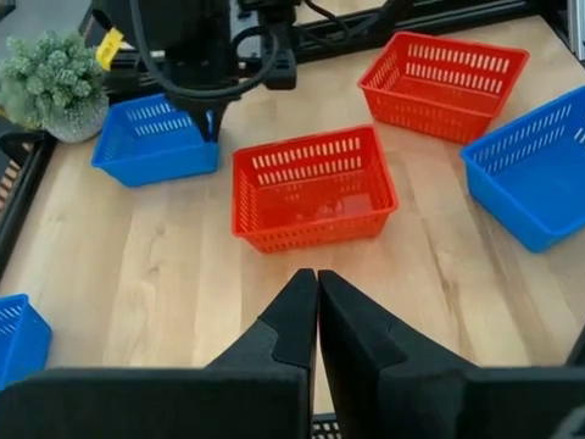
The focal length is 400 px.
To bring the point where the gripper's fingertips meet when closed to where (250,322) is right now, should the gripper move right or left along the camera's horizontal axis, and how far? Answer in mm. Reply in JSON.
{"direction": "left", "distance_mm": 47}

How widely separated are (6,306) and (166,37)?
297 mm

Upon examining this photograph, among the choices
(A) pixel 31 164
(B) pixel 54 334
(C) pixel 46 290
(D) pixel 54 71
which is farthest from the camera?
(A) pixel 31 164

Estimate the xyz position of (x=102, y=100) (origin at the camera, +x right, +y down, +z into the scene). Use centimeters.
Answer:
(-26.3, -16.5, 53.8)

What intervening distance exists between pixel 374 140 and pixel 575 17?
311 mm

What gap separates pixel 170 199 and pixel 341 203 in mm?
209

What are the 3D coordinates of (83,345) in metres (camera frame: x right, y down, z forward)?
(-0.210, 0.127, 0.387)

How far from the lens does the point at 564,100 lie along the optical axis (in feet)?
1.283

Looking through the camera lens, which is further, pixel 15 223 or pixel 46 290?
pixel 15 223

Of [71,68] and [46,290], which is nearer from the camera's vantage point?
[46,290]

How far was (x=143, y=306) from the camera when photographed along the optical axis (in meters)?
0.401

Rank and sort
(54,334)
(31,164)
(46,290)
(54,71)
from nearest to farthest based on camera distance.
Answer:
(54,334) < (46,290) < (54,71) < (31,164)

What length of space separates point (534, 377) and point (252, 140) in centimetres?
49.5

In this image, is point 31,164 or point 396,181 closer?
point 396,181

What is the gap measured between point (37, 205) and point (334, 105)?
1.372 ft

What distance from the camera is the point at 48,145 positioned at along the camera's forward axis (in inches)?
22.39

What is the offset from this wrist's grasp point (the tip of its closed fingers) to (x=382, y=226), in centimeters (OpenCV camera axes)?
(7.7, -1.4, 26.4)

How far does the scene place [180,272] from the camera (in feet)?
1.366

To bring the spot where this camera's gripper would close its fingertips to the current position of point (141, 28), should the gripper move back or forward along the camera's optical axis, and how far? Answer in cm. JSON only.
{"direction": "forward", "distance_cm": 15.6}

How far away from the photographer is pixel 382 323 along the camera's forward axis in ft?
0.242

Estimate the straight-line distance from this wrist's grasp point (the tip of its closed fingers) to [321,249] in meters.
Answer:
0.291

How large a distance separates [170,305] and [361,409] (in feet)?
1.172

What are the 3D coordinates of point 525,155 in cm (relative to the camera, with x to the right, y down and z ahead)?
(24.3, -6.7, 41.6)

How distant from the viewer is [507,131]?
1.251 ft

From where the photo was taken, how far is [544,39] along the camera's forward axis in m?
0.520

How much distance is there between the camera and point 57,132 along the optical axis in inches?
21.18

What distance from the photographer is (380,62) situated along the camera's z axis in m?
0.475
